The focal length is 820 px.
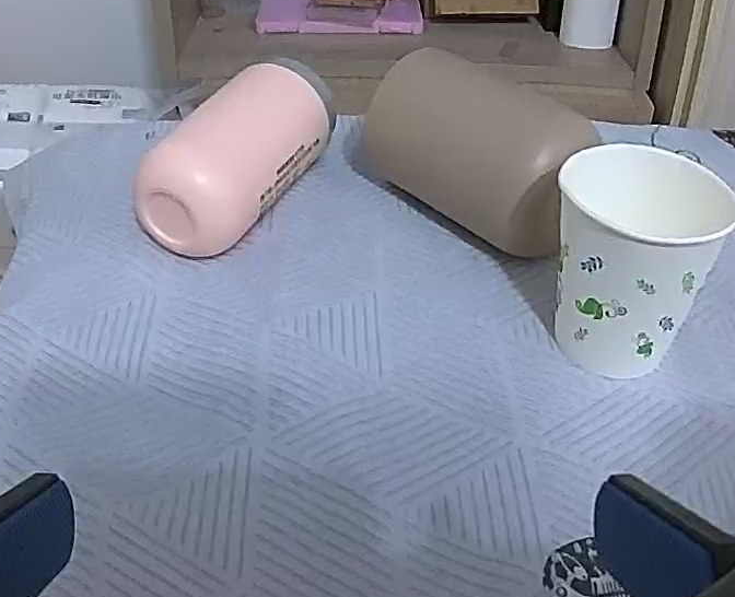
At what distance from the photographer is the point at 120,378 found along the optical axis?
323mm

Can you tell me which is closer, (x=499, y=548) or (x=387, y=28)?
(x=499, y=548)

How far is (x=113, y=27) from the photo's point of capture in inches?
42.83

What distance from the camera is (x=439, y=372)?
0.335 meters

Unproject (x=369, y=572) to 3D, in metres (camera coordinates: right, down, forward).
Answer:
(0.001, 0.091, 0.260)

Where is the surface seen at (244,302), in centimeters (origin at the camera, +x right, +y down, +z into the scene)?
(-5.5, 0.2, 36.2)

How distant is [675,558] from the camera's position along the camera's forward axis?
112 millimetres

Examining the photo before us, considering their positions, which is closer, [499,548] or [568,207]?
[499,548]

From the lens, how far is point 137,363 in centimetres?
33.2

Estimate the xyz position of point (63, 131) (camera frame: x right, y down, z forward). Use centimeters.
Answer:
(-36.3, -20.1, 92.0)

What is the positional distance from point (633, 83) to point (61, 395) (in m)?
0.647

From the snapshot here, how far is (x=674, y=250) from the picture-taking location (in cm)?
28.3

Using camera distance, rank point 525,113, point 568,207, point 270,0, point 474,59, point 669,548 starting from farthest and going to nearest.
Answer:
1. point 270,0
2. point 474,59
3. point 525,113
4. point 568,207
5. point 669,548

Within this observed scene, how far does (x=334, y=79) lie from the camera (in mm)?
748

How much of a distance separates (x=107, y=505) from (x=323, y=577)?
0.267ft

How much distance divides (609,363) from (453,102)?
0.142 m

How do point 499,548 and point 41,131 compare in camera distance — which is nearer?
point 499,548

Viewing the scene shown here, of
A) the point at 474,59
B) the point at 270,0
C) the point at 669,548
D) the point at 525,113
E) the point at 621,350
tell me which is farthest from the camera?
the point at 270,0

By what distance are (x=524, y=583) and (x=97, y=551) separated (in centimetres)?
14.4

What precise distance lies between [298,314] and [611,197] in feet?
0.475

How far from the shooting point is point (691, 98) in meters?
0.717

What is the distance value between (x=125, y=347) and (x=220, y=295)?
51 mm

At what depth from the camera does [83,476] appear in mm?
283
